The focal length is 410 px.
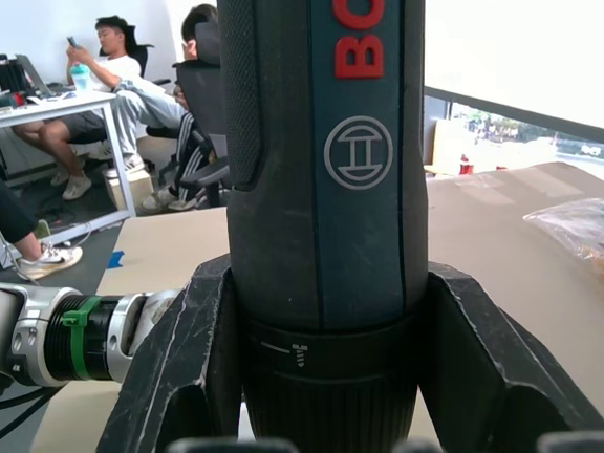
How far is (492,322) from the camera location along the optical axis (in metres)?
0.065

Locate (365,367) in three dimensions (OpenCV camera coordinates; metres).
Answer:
(0.011, 0.025, 0.074)

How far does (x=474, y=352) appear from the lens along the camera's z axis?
6.2cm

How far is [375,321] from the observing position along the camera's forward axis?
2.84 inches

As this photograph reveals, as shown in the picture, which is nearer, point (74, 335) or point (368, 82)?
point (368, 82)

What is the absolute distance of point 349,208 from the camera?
6.6cm

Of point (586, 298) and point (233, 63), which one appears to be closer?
point (233, 63)

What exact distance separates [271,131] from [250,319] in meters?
0.035

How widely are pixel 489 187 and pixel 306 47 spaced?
0.716 metres

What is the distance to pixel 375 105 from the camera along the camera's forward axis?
6.4cm

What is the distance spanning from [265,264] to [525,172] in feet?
2.605

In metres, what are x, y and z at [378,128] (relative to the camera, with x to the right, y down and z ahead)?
(0.012, -0.015, 0.065)

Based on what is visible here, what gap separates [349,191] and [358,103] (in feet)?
0.045

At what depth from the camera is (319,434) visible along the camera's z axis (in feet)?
0.259

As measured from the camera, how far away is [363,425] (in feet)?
0.258

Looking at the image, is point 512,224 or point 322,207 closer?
point 322,207

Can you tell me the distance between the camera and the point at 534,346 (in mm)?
62

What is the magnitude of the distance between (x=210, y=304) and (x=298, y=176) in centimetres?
2.6

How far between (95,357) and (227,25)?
270 millimetres

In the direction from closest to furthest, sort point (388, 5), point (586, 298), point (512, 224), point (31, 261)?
point (388, 5), point (586, 298), point (512, 224), point (31, 261)

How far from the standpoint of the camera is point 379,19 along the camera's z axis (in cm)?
6.1

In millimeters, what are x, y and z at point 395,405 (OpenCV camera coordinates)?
(18, 35, 81)

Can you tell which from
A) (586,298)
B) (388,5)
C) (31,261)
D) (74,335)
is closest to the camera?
(388,5)
